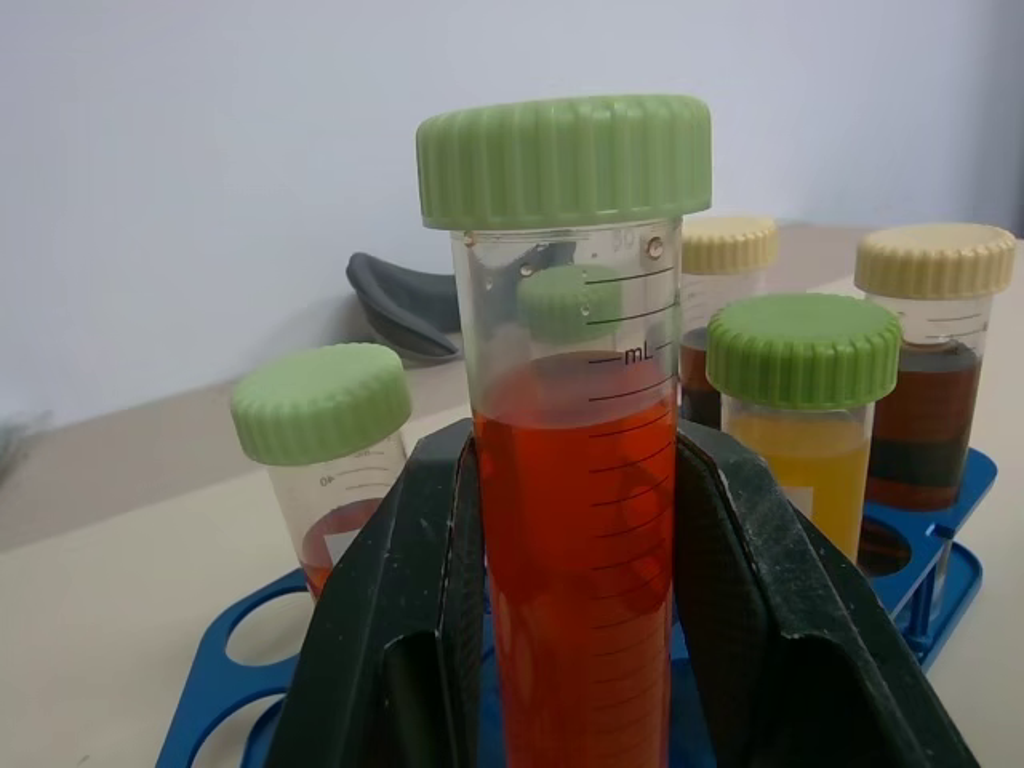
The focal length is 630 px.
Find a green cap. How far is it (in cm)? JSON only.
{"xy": [317, 407], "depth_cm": 12.3}
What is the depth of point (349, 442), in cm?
12.8
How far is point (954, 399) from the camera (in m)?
0.164
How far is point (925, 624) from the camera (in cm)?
17.5
